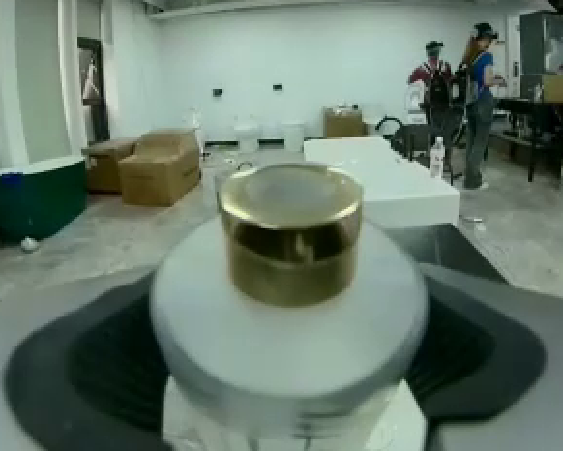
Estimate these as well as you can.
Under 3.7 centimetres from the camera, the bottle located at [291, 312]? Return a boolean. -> false
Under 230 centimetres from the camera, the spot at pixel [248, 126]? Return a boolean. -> false
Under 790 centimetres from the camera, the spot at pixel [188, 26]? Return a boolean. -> true
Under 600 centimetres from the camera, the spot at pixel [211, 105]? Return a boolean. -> true
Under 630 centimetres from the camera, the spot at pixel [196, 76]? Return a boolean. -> true
